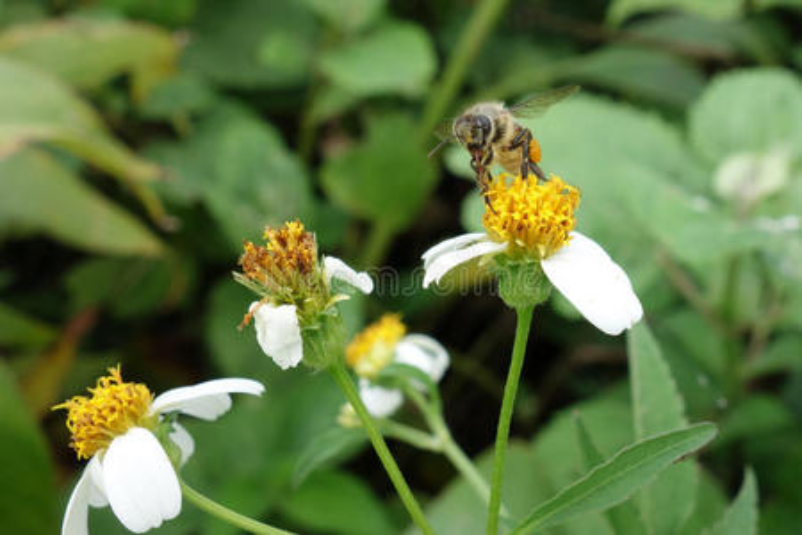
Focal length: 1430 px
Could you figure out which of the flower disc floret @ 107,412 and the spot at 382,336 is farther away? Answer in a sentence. The spot at 382,336, it's more distant.
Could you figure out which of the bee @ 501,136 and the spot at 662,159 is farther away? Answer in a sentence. The spot at 662,159, it's more distant.
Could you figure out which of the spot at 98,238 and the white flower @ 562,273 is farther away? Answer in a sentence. The spot at 98,238, it's more distant.
